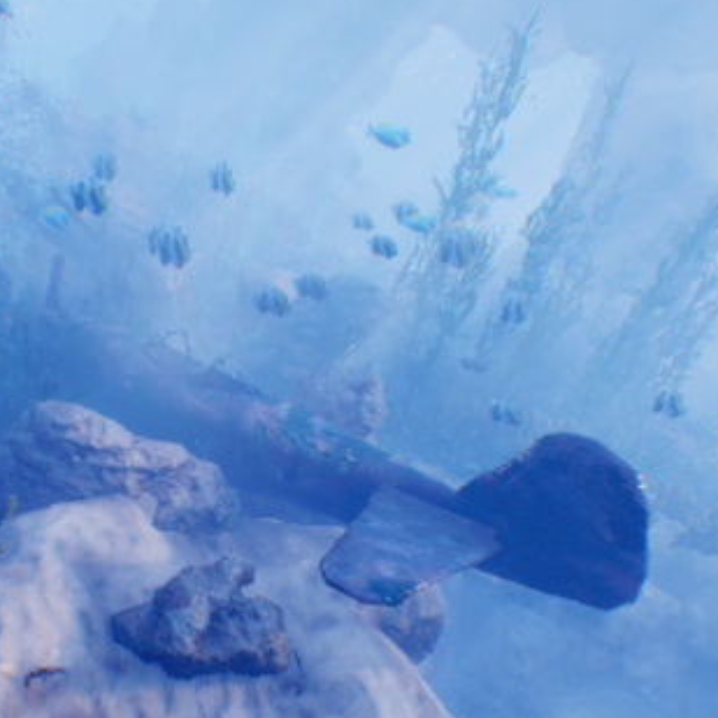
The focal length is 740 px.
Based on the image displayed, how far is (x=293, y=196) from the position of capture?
35.6 m

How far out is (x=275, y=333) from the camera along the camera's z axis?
15.6m

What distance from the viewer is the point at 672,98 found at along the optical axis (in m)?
27.5

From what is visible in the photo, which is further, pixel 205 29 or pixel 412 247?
pixel 412 247

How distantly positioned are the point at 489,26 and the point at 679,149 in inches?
439

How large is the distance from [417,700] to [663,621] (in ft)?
30.9

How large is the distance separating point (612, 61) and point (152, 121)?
63.8ft

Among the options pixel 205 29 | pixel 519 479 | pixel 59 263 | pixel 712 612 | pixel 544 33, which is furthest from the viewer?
pixel 205 29

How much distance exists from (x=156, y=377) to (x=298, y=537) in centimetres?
357

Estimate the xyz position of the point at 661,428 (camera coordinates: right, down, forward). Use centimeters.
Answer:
(752, 201, 2063)

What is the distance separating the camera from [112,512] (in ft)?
27.6

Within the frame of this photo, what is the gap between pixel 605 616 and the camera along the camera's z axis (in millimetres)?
14818

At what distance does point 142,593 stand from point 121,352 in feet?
17.7

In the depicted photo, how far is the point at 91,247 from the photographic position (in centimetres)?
1807

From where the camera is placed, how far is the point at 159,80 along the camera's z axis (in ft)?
130

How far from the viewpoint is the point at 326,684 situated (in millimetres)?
7215

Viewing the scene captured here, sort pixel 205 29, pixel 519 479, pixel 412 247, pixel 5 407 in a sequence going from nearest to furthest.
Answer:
pixel 519 479
pixel 5 407
pixel 205 29
pixel 412 247

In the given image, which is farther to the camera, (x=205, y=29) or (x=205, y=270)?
(x=205, y=29)

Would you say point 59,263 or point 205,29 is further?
point 205,29

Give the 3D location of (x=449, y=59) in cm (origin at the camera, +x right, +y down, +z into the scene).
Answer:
(454, -1645, 4742)

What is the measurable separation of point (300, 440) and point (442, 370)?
9.63 meters

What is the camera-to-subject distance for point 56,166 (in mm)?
23797

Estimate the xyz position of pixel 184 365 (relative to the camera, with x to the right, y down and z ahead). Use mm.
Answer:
(-2894, 155, 12017)
